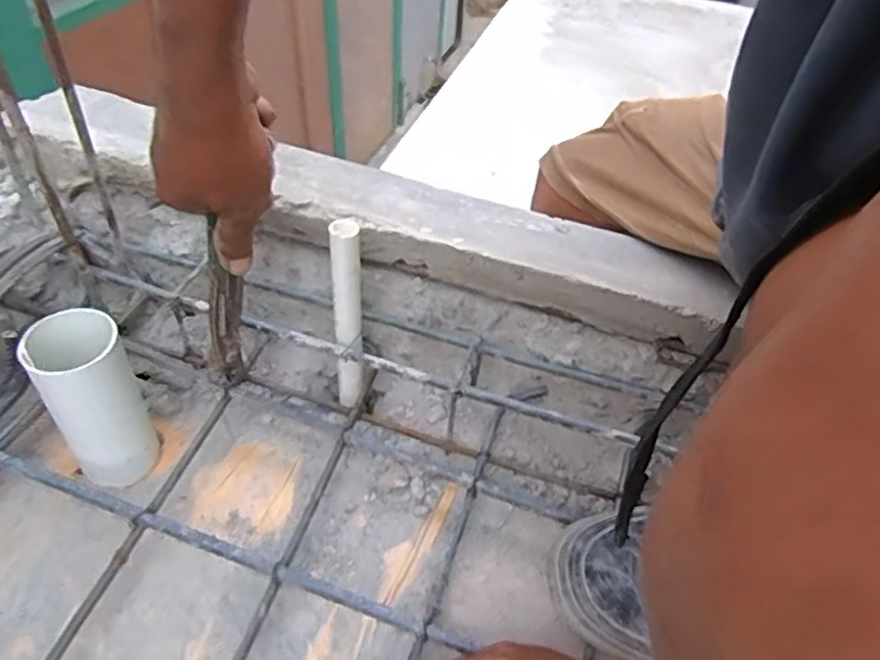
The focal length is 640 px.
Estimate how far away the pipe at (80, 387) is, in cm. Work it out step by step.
Edges: (50, 314), (143, 477)
Real span ≈ 14.4 cm
Span in pixels = √((143 − 50)² + (477 − 314)²) = 188 px
Distance = focal length × real span ÷ span in pixels = 640 × 14.4 ÷ 188 = 49.0 cm
